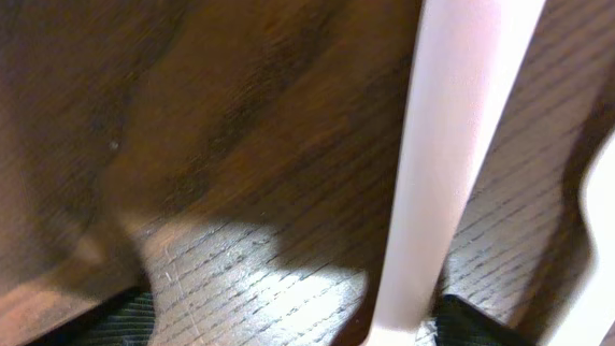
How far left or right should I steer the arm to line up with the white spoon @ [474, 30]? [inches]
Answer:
right 1.5
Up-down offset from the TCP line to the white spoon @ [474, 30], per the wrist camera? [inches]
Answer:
up 2.8
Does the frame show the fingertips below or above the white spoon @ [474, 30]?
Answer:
below
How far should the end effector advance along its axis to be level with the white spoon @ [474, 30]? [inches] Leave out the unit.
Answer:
0.3
